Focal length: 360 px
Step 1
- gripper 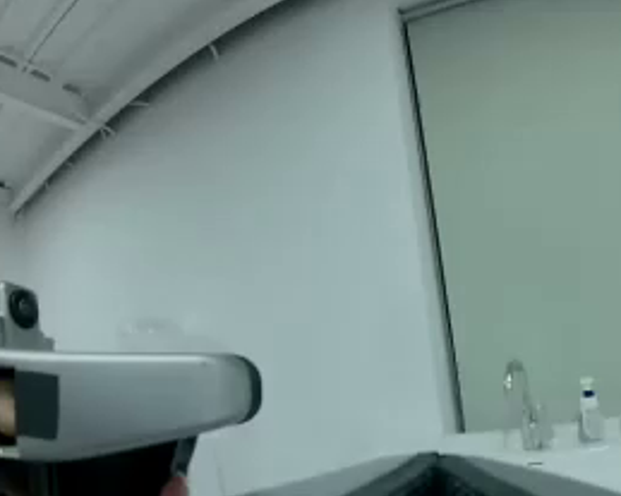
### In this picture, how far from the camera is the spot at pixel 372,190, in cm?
115.3cm

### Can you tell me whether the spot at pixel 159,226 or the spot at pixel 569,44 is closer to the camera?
The spot at pixel 569,44

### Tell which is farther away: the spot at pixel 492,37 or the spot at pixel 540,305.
The spot at pixel 492,37

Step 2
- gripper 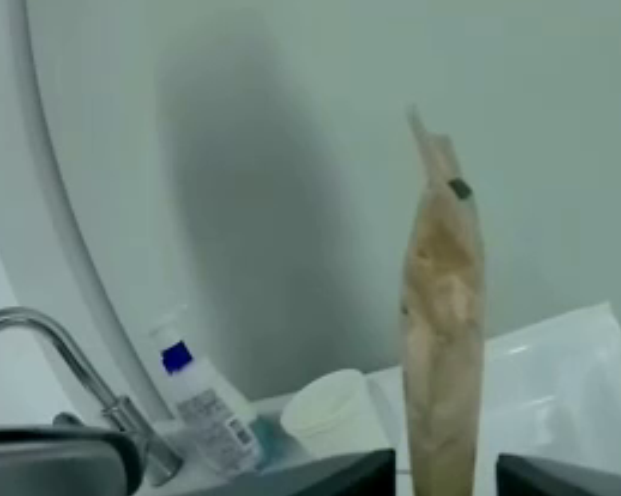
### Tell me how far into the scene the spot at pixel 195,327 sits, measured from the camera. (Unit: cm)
60.1cm

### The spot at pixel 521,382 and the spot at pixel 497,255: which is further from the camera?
The spot at pixel 497,255

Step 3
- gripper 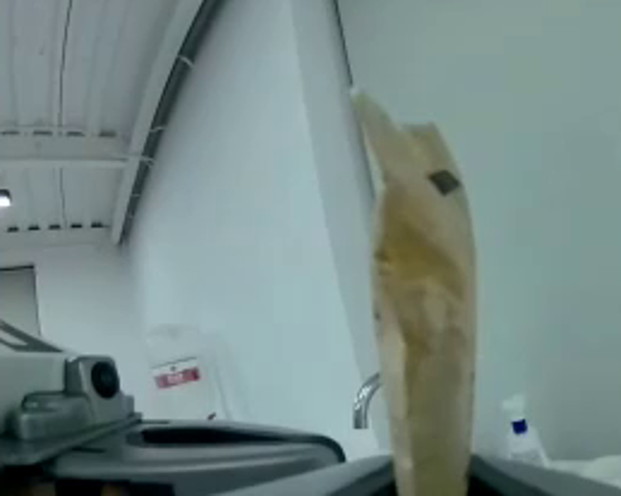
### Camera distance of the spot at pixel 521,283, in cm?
59.1cm

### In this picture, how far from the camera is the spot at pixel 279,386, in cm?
112.0cm

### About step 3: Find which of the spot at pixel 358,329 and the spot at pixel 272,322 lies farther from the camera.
The spot at pixel 272,322

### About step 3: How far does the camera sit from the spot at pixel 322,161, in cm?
91.0cm

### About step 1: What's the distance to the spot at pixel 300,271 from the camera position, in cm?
126.2cm

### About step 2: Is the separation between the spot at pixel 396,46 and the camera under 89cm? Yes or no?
Yes

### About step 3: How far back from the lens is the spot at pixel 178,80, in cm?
203.3cm

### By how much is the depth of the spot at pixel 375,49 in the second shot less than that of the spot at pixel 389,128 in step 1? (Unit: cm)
77.0cm

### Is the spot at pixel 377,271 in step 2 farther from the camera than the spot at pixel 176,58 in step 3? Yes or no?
No

